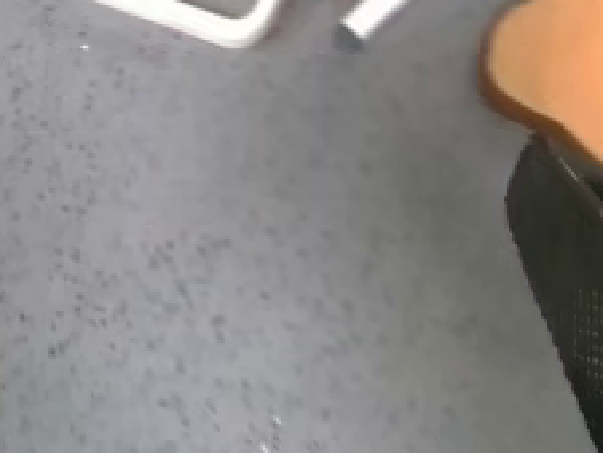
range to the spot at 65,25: 41 centimeters
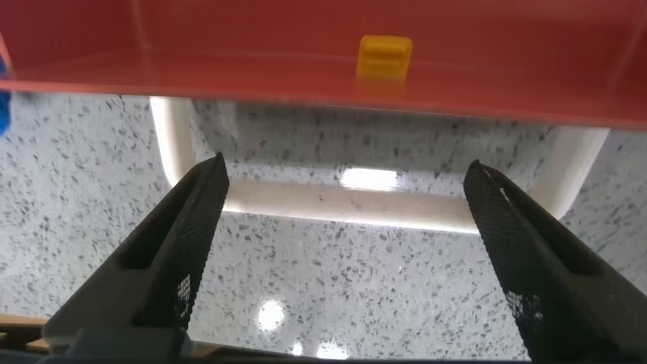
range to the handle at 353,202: 16 centimeters
